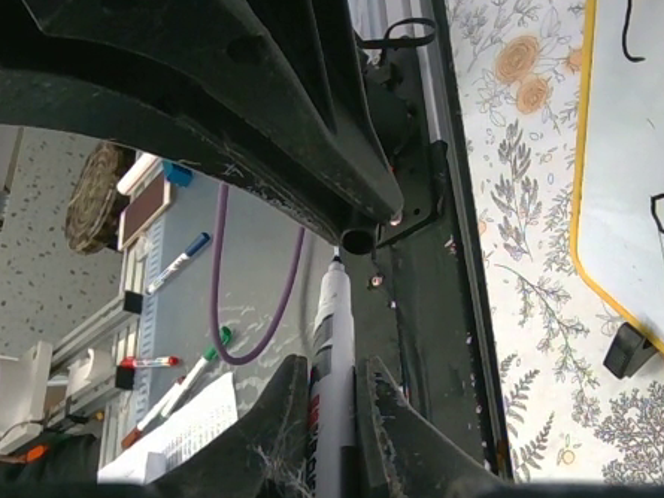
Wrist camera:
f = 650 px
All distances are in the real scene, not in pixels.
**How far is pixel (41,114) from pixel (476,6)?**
approx. 0.492 m

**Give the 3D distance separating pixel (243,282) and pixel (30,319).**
approx. 1.762 m

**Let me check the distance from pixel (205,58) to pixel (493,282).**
approx. 0.349 m

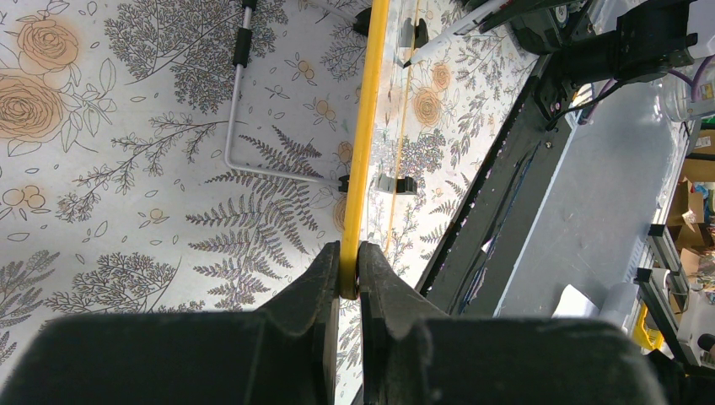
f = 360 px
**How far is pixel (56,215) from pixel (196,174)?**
approx. 0.084 m

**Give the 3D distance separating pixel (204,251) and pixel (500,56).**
approx. 0.415 m

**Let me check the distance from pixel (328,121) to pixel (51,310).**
approx. 0.234 m

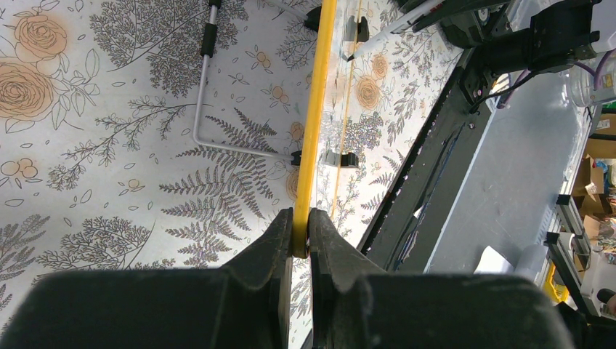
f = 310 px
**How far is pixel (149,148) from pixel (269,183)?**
approx. 0.113 m

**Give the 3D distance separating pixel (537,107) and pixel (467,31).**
approx. 0.371 m

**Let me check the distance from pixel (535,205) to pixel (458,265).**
approx. 0.331 m

